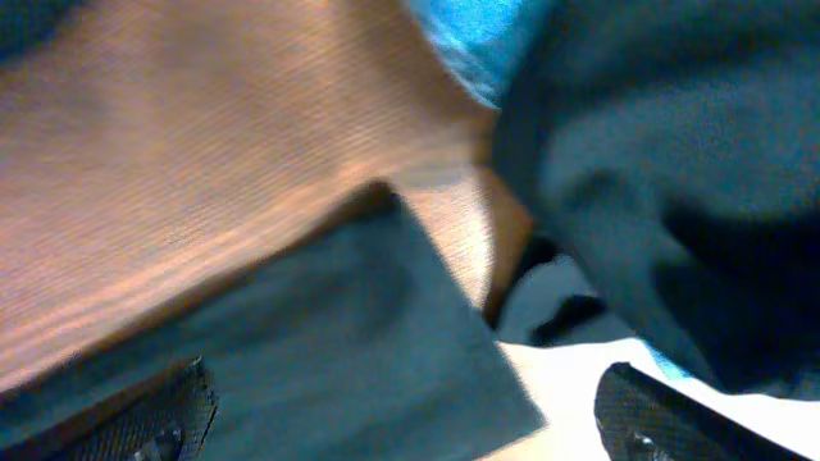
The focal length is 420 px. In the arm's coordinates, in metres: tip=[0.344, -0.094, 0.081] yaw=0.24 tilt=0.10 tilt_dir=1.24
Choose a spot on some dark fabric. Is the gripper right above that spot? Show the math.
Dark fabric: at (342, 345)
Where the gripper would land: (396, 242)
Offset right in the image ≈ -0.024 m
Offset up in the image ≈ -0.049 m
Image right, in the arm's axes = (cos(yaw), sin(yaw)) = (cos(0.24), sin(0.24)) = (0.971, 0.238)
Image up, in the arm's axes = (-sin(yaw), cos(yaw)) = (-0.238, 0.971)
Move = offset right * image right + offset up * image up = -0.024 * (0.971, 0.238) + (-0.049) * (-0.238, 0.971) = (-0.012, -0.053) m
Goal = tip + move = (0.344, -0.094) + (-0.012, -0.053) = (0.332, -0.147) m
Length of the move = sqrt((-0.012)^2 + (-0.053)^2) = 0.054 m
Lined up (within 0.02 m)? 0.054 >= 0.02, so no
